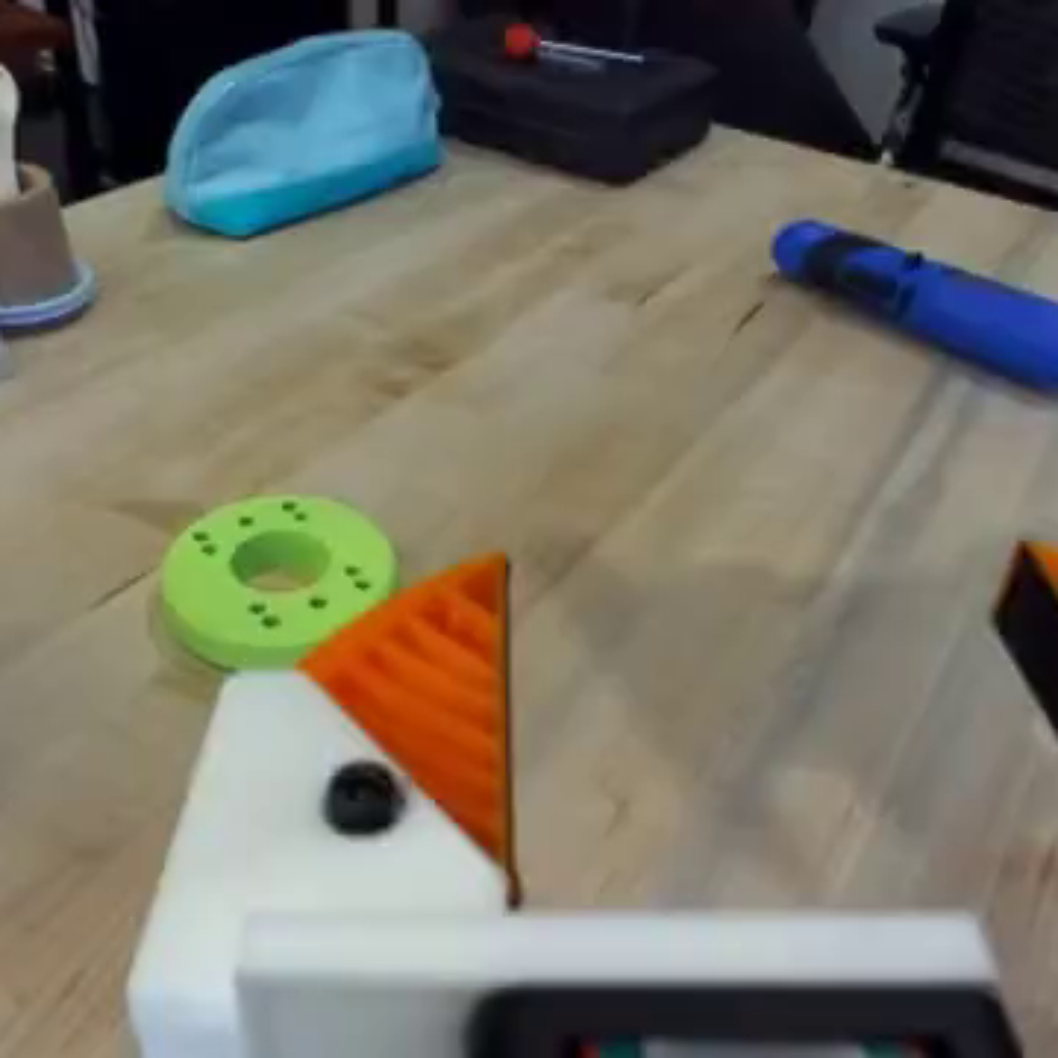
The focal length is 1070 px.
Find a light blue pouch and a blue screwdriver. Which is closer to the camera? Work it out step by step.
Light blue pouch: pixel (307, 130), depth: about 69.8 cm
Blue screwdriver: pixel (985, 321), depth: about 59.1 cm
Comparison: 59.1 < 69.8
Closer: blue screwdriver
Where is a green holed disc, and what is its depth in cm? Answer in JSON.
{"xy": [280, 562], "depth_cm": 42.5}
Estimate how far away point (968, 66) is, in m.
1.619
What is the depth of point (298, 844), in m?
0.125
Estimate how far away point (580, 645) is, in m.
0.412
